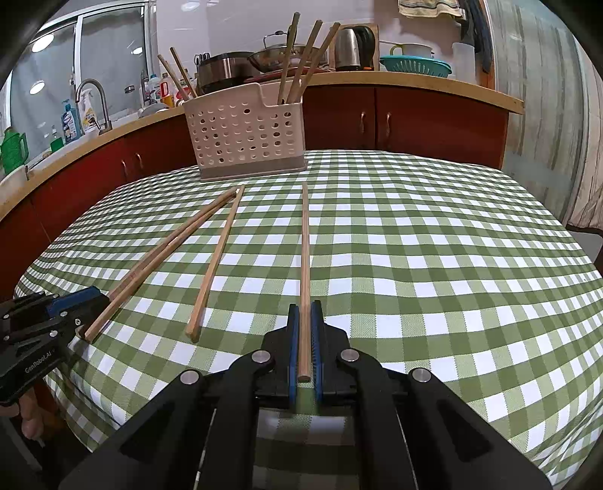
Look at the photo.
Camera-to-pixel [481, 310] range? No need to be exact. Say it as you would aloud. Twelve centimetres.
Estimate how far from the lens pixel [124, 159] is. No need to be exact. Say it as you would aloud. Fifty-eight centimetres.
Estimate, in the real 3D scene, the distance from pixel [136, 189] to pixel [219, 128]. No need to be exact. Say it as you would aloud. Thirty centimetres.
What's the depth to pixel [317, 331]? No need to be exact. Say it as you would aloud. Nine centimetres.
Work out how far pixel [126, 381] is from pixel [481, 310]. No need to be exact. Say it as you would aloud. Twenty-three centimetres.
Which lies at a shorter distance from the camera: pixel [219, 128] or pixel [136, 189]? Pixel [219, 128].
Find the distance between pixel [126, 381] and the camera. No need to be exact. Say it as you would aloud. Nine centimetres.
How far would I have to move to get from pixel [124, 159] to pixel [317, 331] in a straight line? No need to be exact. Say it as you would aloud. Eighty-eight centimetres.
